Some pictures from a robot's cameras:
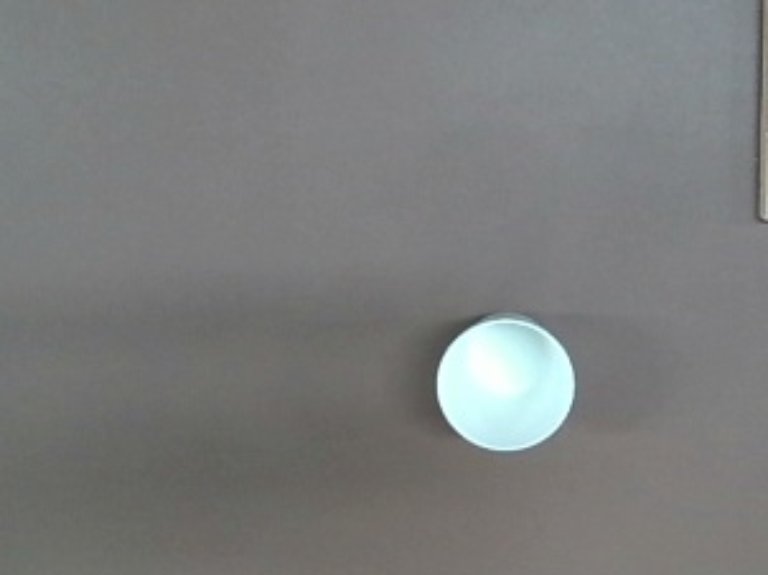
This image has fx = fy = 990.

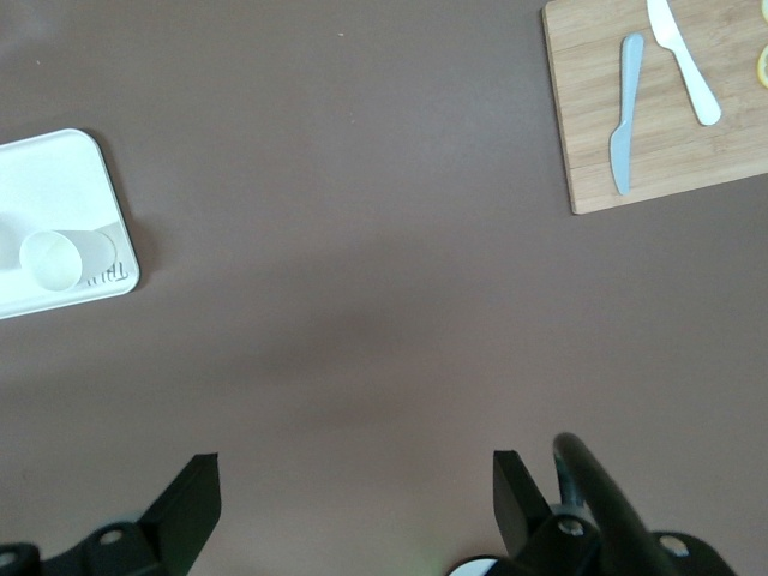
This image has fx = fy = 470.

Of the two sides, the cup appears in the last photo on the left.
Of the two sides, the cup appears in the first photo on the right.
